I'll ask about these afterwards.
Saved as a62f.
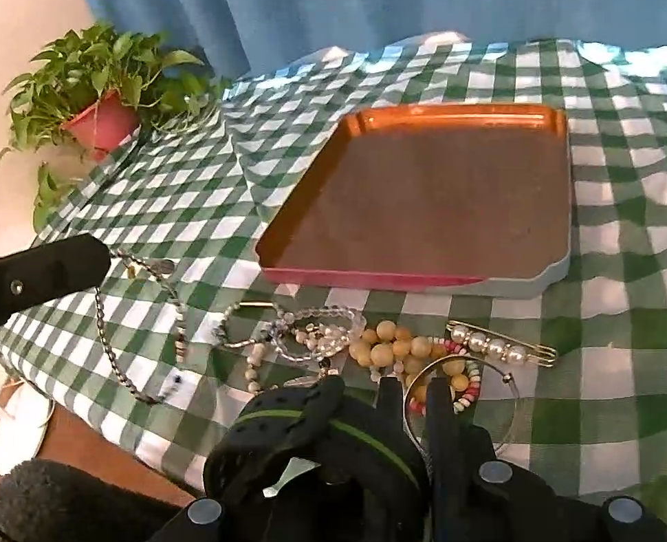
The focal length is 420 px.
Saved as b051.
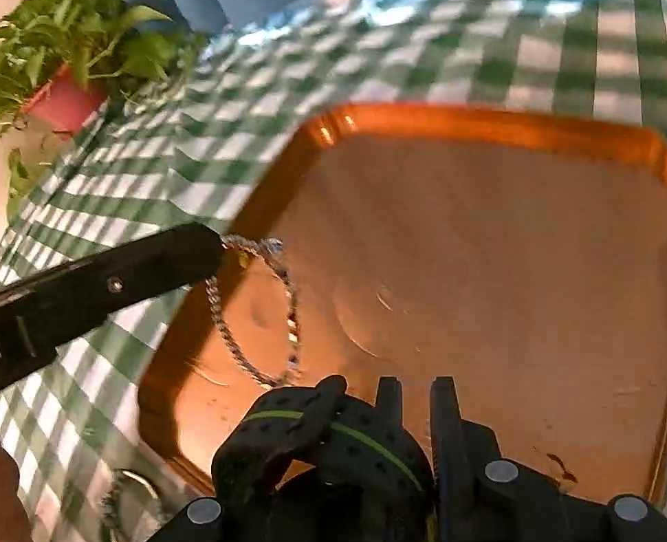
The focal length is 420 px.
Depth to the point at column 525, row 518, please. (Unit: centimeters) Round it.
6 cm.

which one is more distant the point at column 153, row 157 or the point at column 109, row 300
The point at column 153, row 157.

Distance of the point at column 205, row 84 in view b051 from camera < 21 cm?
No

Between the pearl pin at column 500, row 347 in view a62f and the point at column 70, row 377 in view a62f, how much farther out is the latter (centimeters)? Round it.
14 cm.

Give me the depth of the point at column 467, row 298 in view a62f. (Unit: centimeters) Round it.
It's about 26 cm away.

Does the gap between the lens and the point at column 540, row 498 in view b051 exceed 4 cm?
Yes

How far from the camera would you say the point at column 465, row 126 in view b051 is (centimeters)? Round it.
It's roughly 24 cm from the lens.

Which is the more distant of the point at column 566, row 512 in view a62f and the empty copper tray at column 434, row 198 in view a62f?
The empty copper tray at column 434, row 198 in view a62f, I'd say.

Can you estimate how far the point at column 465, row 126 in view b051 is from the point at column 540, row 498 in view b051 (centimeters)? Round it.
Roughly 23 cm.

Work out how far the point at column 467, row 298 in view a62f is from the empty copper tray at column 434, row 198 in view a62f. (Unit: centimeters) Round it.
Looks like 12 cm.

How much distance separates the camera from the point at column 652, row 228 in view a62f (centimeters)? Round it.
Approximately 24 cm.

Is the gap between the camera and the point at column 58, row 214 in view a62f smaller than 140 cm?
Yes

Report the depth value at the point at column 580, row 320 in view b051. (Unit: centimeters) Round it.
About 15 cm.

